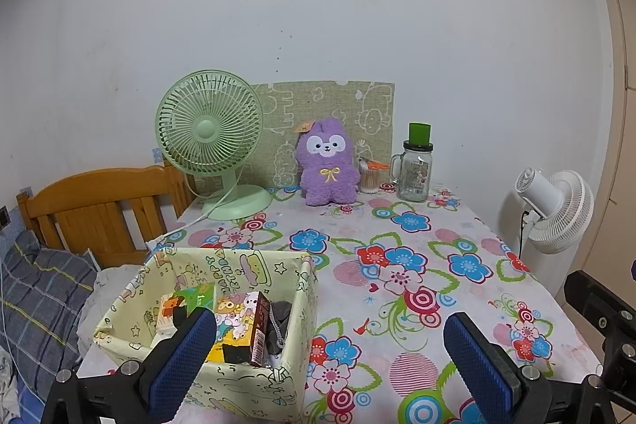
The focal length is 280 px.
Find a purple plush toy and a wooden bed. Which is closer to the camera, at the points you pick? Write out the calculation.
Purple plush toy: pixel (326, 163), depth ≈ 61.2 cm
Wooden bed: pixel (98, 210), depth ≈ 68.4 cm
Comparison: 61.2 < 68.4
Answer: purple plush toy
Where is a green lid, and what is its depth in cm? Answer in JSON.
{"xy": [419, 135], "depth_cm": 57.9}
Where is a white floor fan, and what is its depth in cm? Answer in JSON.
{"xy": [553, 210], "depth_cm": 63.1}
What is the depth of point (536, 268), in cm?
102.1
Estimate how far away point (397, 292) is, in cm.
38.0
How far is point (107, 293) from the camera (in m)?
0.482
